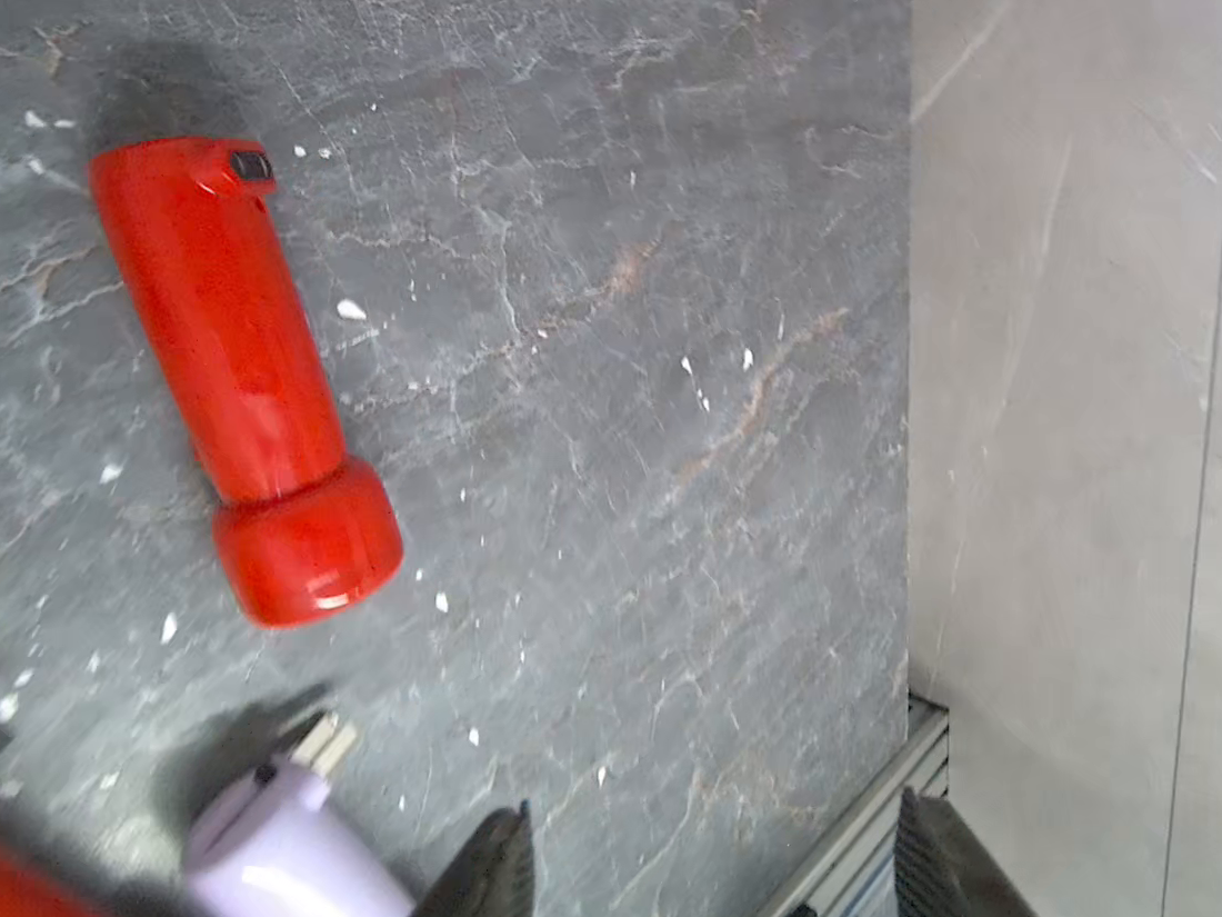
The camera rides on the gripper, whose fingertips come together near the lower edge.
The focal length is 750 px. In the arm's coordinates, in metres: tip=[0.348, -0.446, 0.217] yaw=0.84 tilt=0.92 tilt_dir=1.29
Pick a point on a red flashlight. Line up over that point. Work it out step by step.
Red flashlight: at (242, 374)
Spot straight below the gripper: (263, 592)
Gap right in the picture ≈ -0.001 m
Gap up in the picture ≈ 0.054 m
Picture right, in the arm's axes = (cos(yaw), sin(yaw)) = (cos(0.84), sin(0.84)) = (0.667, 0.745)
Picture up, in the arm's axes = (-sin(yaw), cos(yaw)) = (-0.745, 0.667)
Move = gap right × picture right + gap up × picture up = -0.001 × (0.667, 0.745) + 0.054 × (-0.745, 0.667) = (-0.041, 0.035) m
New position = tip + move = (0.348, -0.446) + (-0.041, 0.035) = (0.307, -0.411) m
Distance to move = √((-0.041)² + 0.035²) = 0.054 m
Lined up to begin with (within 0.02 m)? 0.054 ≥ 0.02, so no
